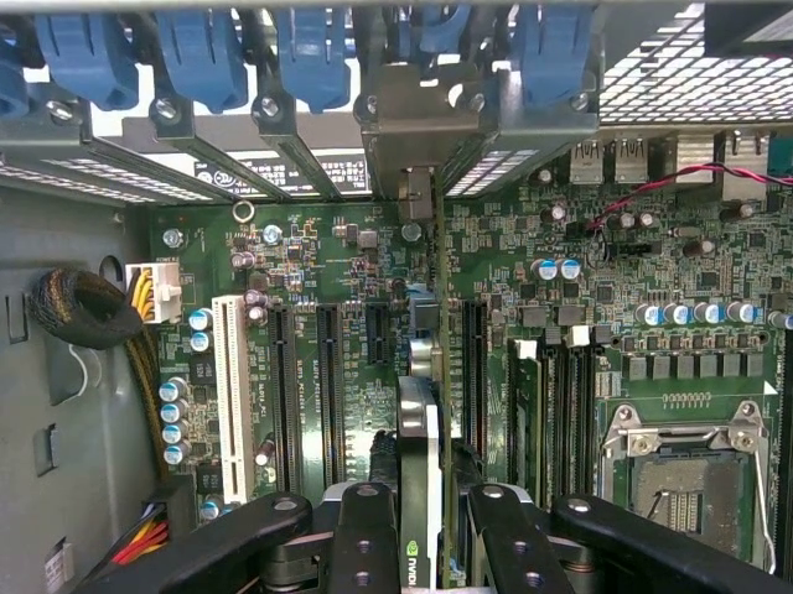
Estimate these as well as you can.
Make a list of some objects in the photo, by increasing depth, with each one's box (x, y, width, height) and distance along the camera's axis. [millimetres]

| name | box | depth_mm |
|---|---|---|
| blue plastic clip | [156, 9, 92, 105] | 81 |
| blue plastic clip | [36, 15, 103, 95] | 82 |
| blue plastic clip | [512, 5, 80, 103] | 83 |
| blue plastic clip | [273, 7, 78, 107] | 84 |
| blue plastic clip | [420, 5, 51, 48] | 86 |
| white power connector | [125, 262, 57, 62] | 190 |
| red black wire | [587, 162, 206, 68] | 194 |
| white PCI slot | [212, 296, 43, 208] | 198 |
| blue silver capacitor | [188, 308, 25, 24] | 201 |
| blue silver capacitor | [190, 332, 22, 21] | 202 |
| blue silver capacitor | [159, 376, 29, 26] | 204 |
| blue silver capacitor | [532, 259, 26, 22] | 205 |
| blue silver capacitor | [164, 441, 27, 24] | 205 |
| black PCIe slot | [268, 304, 34, 189] | 206 |
| black RAM slot | [366, 303, 24, 61] | 207 |
| black PCIe slot | [316, 304, 30, 185] | 208 |
| black PCIe slot | [462, 301, 26, 163] | 209 |
| green motherboard | [151, 182, 642, 385] | 212 |

